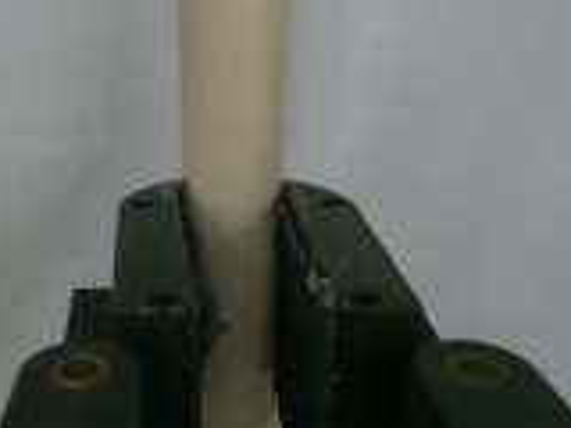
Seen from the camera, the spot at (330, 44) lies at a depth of 13.0 cm.
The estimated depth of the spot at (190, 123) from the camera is 8.7 cm.
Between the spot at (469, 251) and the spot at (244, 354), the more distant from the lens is the spot at (469, 251).
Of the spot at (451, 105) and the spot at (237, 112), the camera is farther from the spot at (451, 105).
